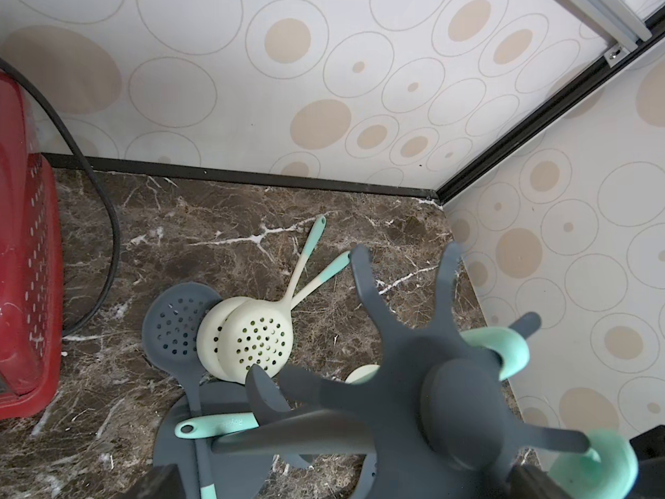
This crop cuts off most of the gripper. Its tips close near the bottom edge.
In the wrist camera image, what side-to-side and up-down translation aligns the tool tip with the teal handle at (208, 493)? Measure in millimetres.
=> 148 left, 283 down
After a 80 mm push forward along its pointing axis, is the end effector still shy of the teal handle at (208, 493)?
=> Yes.
